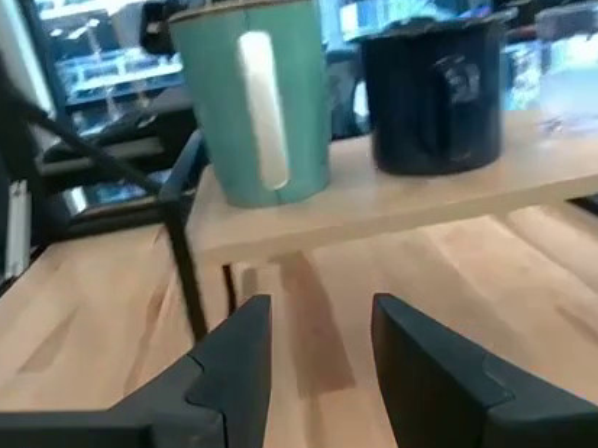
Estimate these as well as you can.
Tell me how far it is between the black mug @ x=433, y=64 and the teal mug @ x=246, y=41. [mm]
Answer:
106 millimeters
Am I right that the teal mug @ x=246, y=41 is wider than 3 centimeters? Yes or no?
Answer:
yes
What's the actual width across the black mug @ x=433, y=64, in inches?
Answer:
3.1 inches
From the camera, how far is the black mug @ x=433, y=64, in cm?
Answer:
26.5 centimeters
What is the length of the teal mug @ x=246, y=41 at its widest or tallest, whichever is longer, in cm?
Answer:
11.7 centimeters
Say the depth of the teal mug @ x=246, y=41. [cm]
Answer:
25.0 centimeters
